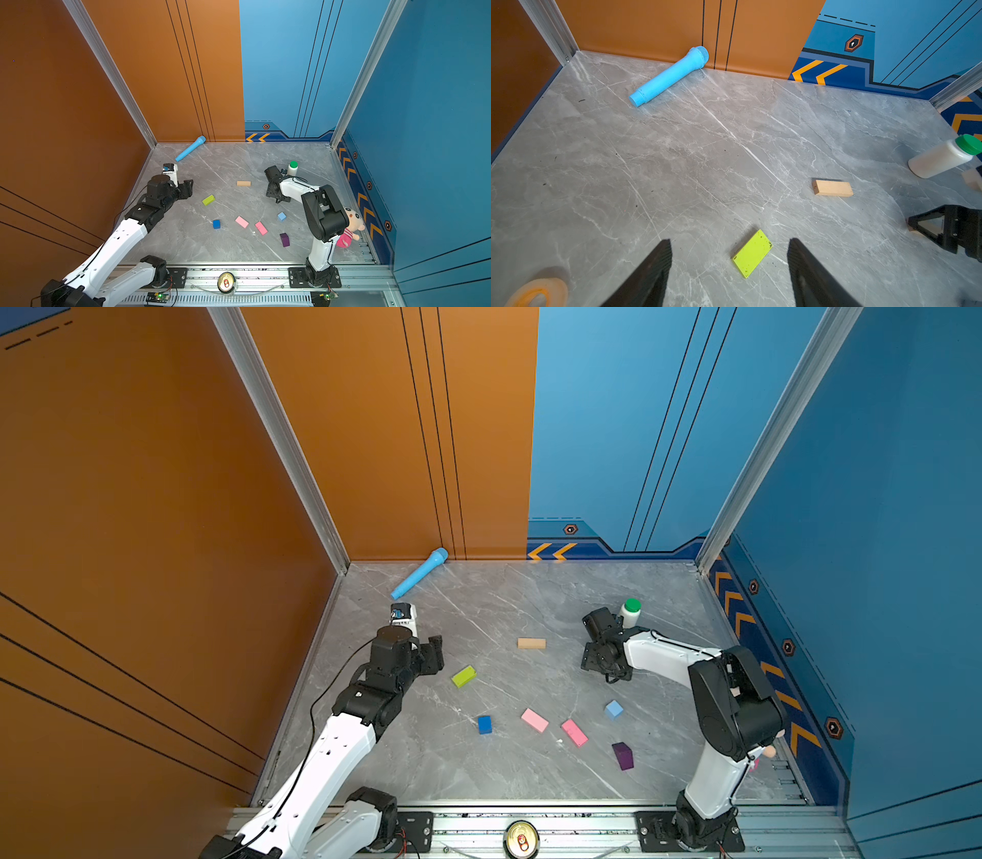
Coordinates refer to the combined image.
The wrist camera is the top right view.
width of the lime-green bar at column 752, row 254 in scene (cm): 3.3
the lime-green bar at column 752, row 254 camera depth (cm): 25.5
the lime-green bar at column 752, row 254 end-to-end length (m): 0.060
